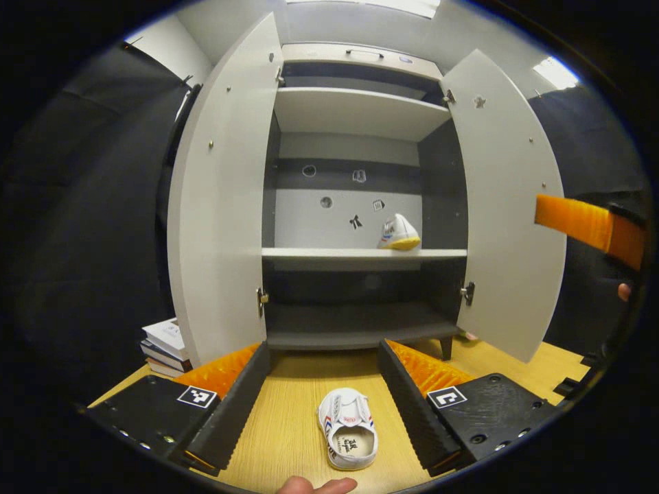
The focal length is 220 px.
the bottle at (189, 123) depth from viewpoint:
Bottle not found
the spot at pixel (299, 192) depth:
66.8 centimetres
shelf (x, y):
(364, 254)
